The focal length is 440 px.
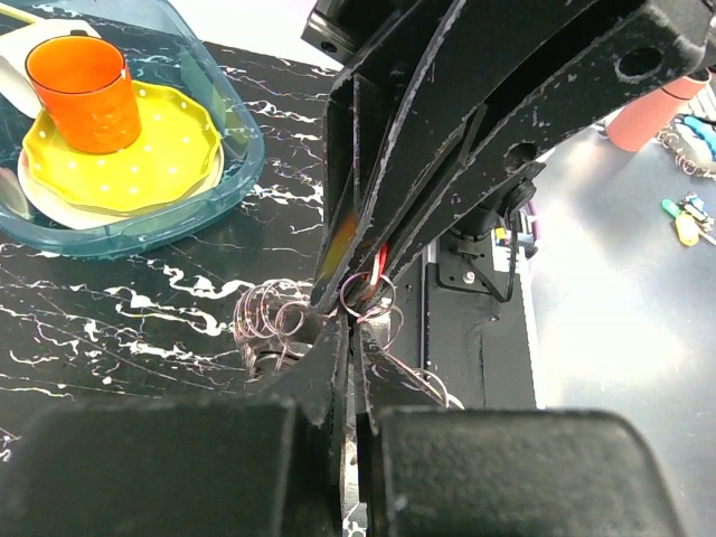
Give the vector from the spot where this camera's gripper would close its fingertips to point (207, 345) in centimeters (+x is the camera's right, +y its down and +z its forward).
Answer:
(-14.5, 5.1, 27.1)

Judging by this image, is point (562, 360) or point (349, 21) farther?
point (562, 360)

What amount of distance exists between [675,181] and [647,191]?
0.072m

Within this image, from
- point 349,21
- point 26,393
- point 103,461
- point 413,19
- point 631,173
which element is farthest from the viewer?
point 631,173

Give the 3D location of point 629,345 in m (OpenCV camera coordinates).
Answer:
(0.324, 0.087, 0.518)

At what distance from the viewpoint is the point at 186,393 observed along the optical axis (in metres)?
0.395

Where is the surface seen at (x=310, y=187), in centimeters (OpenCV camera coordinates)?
(-6.1, -10.5, 54.1)

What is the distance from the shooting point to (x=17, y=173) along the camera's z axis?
1.531 ft

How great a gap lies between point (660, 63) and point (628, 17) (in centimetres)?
1.4

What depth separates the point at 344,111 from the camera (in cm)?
15.5

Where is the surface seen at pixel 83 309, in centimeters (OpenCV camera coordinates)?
(-26.4, 3.5, 41.3)

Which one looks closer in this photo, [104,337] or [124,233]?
[124,233]

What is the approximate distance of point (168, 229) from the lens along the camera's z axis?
39.6cm

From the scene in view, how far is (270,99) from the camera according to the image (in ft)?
1.978

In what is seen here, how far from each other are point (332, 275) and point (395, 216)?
0.099ft

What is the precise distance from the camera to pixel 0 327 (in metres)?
0.391

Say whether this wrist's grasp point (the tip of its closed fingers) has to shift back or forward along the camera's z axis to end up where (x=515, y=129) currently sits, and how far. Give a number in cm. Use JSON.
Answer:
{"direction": "back", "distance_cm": 4.1}

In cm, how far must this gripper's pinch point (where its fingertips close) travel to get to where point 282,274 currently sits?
33.5

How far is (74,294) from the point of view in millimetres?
418

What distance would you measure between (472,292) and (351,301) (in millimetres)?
391

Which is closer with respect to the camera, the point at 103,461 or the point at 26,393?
the point at 103,461

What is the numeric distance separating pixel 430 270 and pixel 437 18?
1.346 ft

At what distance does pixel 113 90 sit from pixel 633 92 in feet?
1.534

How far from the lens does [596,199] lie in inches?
24.98

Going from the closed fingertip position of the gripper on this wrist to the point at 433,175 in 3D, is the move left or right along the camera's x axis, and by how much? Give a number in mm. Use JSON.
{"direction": "right", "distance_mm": 22}

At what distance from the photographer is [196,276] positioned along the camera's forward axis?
0.452 metres

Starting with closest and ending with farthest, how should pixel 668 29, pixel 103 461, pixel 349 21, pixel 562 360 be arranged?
pixel 103 461, pixel 668 29, pixel 349 21, pixel 562 360
